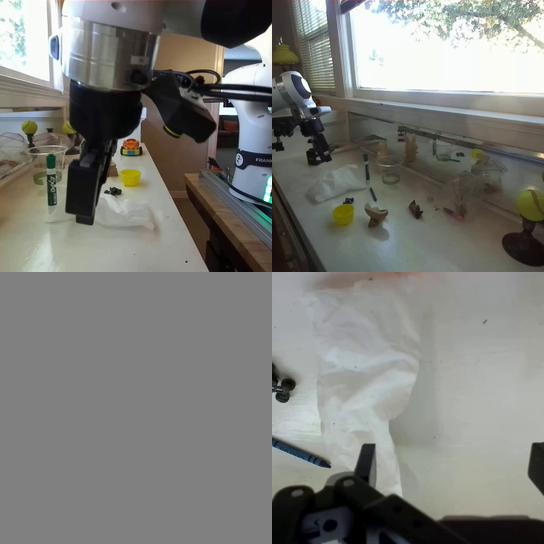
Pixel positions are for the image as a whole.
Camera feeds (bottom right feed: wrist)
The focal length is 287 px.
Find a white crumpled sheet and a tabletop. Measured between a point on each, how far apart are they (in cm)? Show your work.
White crumpled sheet: at (368, 366), depth ≈ 22.0 cm
Tabletop: at (500, 389), depth ≈ 22.6 cm
Offset in the image plane ≈ 10.5 cm
Depth offset = 22.6 − 22.0 = 0.6 cm
Distance = √(offset in the image plane² + depth offset²) = √(10.5² + 0.6²) = 10.5 cm
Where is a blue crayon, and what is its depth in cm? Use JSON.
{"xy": [297, 452], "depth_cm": 33.9}
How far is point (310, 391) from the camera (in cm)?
29.1
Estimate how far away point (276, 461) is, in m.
0.371
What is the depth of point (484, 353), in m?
0.216
